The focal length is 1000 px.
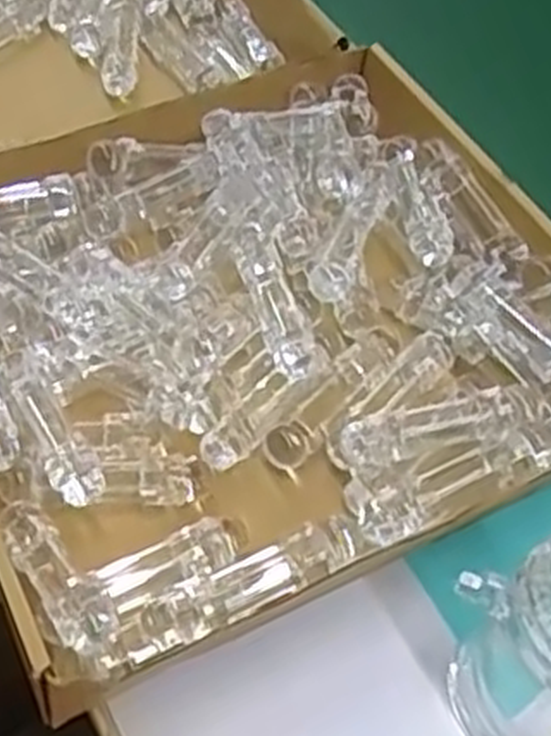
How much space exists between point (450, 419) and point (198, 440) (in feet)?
0.38

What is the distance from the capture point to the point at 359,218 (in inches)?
21.86

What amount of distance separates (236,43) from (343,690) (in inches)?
16.49

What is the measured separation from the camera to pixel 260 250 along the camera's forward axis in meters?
0.52

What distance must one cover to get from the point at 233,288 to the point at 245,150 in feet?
0.27

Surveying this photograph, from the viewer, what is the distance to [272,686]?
441mm

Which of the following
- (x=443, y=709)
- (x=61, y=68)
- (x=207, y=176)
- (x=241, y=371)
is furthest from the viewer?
(x=61, y=68)

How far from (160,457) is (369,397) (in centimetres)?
10.9

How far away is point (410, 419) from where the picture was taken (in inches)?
18.50

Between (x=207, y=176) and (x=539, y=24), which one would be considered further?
(x=539, y=24)

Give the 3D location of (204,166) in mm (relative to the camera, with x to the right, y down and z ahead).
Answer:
(-40, -112, 547)

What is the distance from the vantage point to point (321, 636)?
446 mm

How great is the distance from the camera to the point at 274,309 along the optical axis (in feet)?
1.70

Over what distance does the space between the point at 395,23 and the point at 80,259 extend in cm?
52.3

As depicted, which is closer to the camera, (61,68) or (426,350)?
(426,350)

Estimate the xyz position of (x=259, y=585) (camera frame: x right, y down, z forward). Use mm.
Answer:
(-7, 87, 413)

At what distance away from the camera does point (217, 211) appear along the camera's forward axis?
1.785ft

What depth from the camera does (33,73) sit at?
2.123 feet

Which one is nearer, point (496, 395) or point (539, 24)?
point (496, 395)

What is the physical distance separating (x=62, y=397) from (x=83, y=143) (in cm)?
14.8

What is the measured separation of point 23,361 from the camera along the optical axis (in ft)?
1.54

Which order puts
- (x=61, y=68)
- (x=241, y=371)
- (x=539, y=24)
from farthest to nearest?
(x=539, y=24), (x=61, y=68), (x=241, y=371)

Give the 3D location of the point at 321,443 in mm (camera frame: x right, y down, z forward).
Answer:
(21, 35, 482)
